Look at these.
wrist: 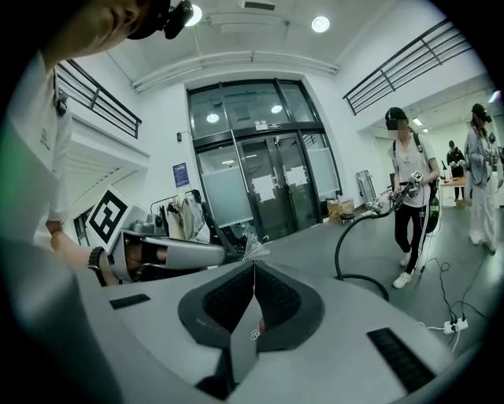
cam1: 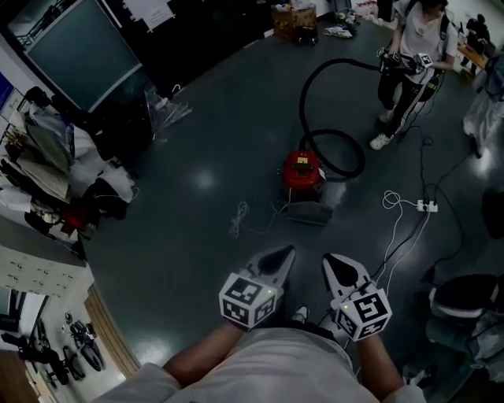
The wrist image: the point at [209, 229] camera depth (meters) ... 2.1
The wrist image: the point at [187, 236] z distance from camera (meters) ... 1.7
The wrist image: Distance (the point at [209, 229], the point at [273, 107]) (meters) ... 3.6
